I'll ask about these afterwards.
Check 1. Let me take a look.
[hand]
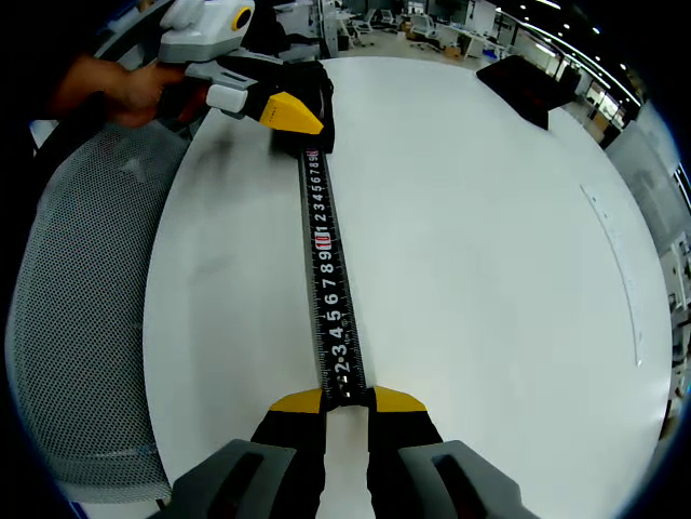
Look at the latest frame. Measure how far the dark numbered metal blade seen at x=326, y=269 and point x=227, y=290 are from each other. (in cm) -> 8.0
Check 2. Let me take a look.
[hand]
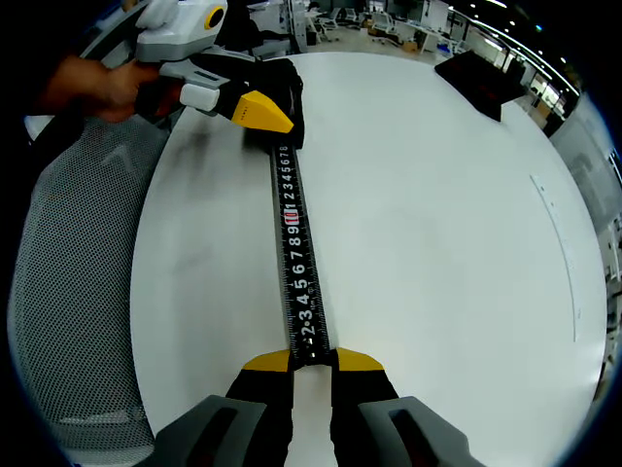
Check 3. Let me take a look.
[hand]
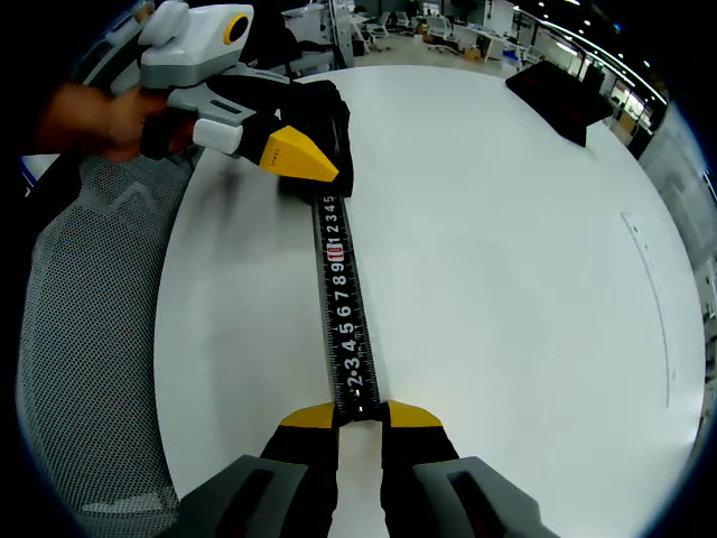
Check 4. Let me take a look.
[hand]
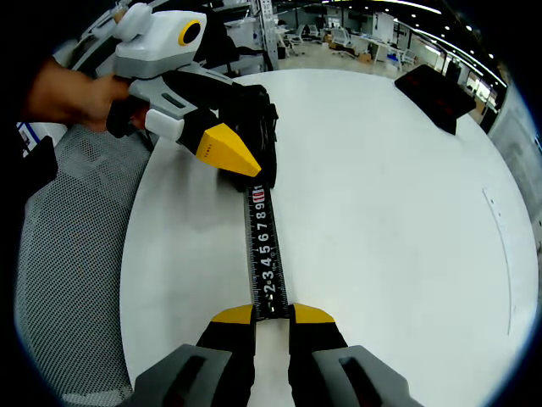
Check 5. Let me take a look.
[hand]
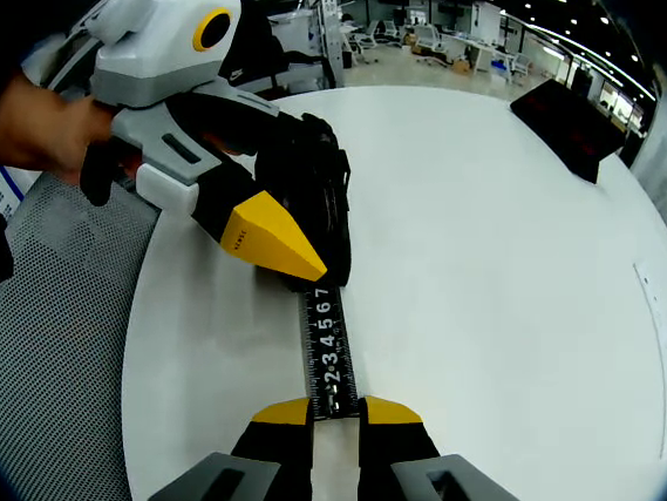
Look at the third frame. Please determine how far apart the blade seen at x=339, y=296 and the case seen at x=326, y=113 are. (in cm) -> 13.2
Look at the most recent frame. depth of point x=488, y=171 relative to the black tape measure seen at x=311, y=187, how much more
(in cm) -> 9.8
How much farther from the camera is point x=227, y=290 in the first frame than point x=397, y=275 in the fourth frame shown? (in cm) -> 2.7
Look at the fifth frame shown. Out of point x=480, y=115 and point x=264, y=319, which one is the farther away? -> point x=480, y=115
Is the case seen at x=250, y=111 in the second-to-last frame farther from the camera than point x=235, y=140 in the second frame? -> No.
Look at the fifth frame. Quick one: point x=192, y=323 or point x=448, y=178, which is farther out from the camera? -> point x=448, y=178
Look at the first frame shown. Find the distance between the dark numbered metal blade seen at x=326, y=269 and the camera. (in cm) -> 13.1
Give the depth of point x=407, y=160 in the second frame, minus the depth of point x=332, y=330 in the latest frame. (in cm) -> 6.0
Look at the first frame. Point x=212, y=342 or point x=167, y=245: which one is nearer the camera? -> point x=212, y=342
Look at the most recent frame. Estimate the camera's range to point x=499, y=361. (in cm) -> 11.9
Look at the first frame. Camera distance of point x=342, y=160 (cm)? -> 19.1
